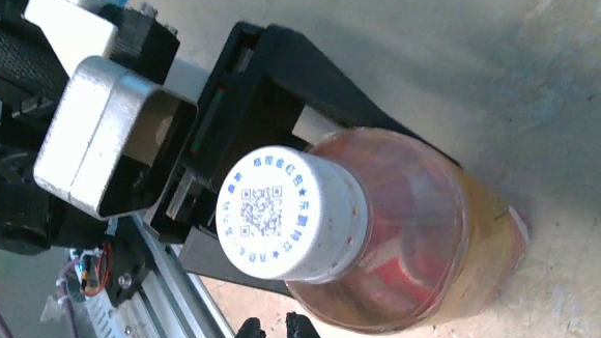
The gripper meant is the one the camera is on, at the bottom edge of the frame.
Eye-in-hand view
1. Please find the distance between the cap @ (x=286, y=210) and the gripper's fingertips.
3.2 cm
